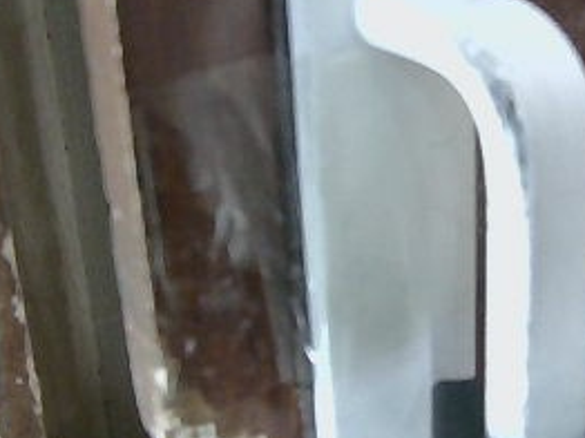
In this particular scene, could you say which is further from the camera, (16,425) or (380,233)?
(16,425)

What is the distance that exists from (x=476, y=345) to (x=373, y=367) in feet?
0.05

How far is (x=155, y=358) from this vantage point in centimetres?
13.9

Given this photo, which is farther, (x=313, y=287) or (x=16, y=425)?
(x=16, y=425)

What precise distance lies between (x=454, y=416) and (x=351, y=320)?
0.063 ft

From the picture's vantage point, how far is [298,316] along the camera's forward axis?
0.15m

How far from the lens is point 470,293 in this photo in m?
0.15

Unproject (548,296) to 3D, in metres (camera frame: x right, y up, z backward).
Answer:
(0.030, -0.009, -0.122)

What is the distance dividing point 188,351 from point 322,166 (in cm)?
3.0

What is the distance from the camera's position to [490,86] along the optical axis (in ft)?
0.38

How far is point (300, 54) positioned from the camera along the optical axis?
0.426 ft

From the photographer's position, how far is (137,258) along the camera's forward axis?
0.440ft

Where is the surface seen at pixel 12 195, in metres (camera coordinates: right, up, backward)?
(-0.048, 0.004, -0.193)

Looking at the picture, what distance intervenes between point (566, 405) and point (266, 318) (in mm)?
42

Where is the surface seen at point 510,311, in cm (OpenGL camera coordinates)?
(2.6, -1.1, -12.4)

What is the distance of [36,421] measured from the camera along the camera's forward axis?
0.20 m

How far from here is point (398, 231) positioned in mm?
142

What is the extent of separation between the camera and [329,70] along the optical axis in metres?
0.13

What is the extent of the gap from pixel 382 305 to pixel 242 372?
0.069ft
